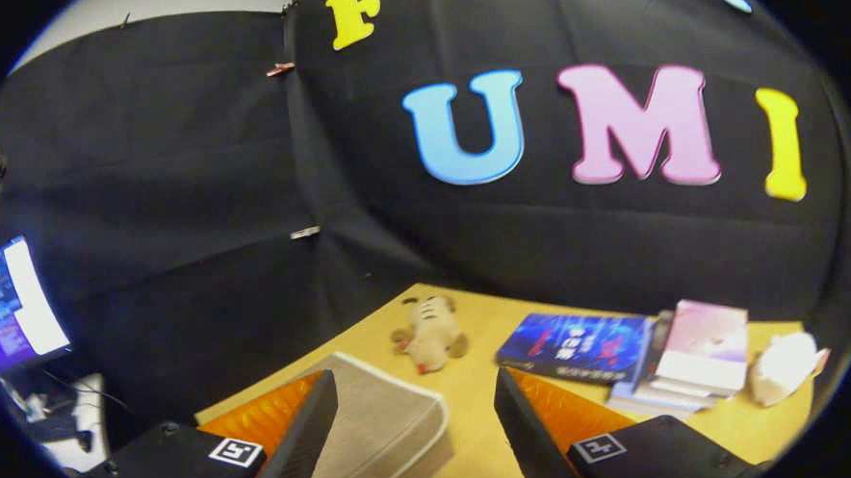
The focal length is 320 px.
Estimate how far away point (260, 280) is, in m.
0.965
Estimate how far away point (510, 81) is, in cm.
64.9
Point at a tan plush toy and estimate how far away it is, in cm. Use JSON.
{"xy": [431, 341], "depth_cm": 60.4}
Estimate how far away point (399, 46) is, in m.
0.768
